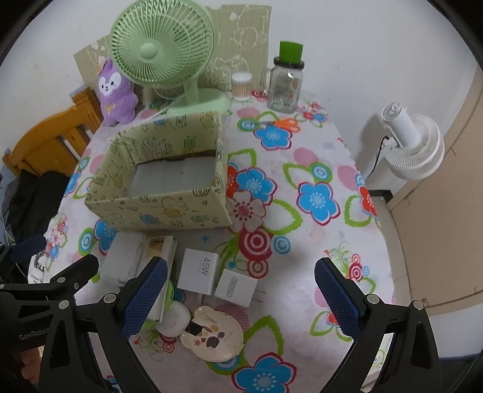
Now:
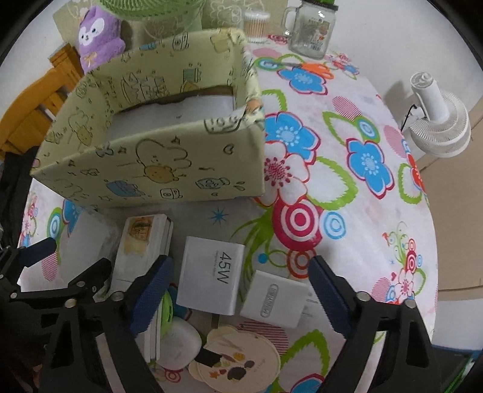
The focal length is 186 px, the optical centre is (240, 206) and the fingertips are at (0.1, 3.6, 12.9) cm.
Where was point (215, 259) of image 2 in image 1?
[200, 261]
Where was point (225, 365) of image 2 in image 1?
[205, 335]
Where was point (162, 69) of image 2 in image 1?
[170, 138]
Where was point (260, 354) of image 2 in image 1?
[228, 328]
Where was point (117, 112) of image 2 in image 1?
[138, 164]
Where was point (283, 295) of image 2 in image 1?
[240, 284]
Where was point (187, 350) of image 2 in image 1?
[180, 321]
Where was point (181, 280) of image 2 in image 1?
[180, 274]
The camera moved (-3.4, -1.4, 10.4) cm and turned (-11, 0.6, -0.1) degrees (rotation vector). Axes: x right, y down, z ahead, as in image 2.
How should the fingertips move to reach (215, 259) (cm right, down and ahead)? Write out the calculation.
Match in image 1: (200, 261)
Lens distortion: small
Corrected for the turn = (200, 261) rotated by (11, -0.6, 0.1) degrees = (199, 224)
Parallax in y = 224 − 259 = -35 px
Pixels from centre = 224 − 206 = 18 px
Depth = (focal length × move down − pixels from centre × move ahead) / parallax = (186 × (-1.4) − 18 × 10.4) / (-35) = (-260.4 − 187.2) / (-35) = -447.6 / (-35) = 12.8 cm
Right of the camera = (x − centre x) × depth / focal length = (215 − 240) × 12.8 / 186 = -1.7 cm
Down from the camera = (y − centre y) × depth / focal length = (259 − 206) × 12.8 / 186 = 3.6 cm
From the fingertips = (right, down, depth) − fingertips = (-1.7, 3.6, 12.8) − (0.1, 3.6, 12.9) = (-1.8, 0.0, -0.1) cm
If I closed now, would that point be between the fingertips? yes
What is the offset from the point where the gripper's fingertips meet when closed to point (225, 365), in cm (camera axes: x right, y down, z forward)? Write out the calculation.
Match in image 1: (205, 335)
Lens distortion: too large to triangulate
Estimated depth ≈ 11.8 cm
Right of the camera ≈ -1.3 cm
Down from the camera ≈ 13.8 cm
From the fingertips = (right, down, depth) − fingertips = (-1.3, 13.8, 11.8) − (0.1, 3.6, 12.9) = (-1.4, 10.2, -1.1) cm
If I closed now, would that point be between the fingertips? no
